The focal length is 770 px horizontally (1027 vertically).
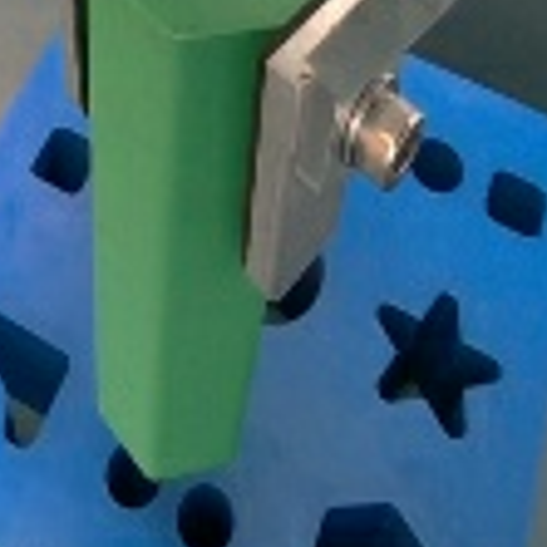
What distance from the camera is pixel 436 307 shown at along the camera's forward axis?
1.004 ft

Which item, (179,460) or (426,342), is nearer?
(179,460)

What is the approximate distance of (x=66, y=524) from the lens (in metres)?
0.24

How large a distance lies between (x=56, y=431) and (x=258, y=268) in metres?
0.14

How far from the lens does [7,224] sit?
290 millimetres

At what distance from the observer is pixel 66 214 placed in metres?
0.29

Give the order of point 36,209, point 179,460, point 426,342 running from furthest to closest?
point 426,342 > point 36,209 > point 179,460

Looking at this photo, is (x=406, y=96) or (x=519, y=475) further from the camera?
(x=406, y=96)

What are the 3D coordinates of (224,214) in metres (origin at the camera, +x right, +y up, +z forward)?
(-0.009, 0.008, 0.138)

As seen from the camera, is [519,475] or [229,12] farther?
[519,475]

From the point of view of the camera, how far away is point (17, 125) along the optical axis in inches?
12.31

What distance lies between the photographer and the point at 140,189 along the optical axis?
0.441 feet

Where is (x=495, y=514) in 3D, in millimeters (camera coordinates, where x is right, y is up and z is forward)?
(72, -60, 264)

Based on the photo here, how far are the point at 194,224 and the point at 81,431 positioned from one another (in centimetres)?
13.8

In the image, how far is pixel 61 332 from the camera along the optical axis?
27.1 cm

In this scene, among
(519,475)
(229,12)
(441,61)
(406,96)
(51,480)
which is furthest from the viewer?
(441,61)

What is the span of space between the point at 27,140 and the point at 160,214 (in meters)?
0.20

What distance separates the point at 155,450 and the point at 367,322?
0.424ft

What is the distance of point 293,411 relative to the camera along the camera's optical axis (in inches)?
10.66

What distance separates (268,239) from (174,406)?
1.95 inches

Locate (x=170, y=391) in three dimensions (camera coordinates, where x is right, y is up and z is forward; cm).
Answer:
(-2.3, -1.9, 16.5)

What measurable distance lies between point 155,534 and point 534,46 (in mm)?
277

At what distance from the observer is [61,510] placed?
24.2cm
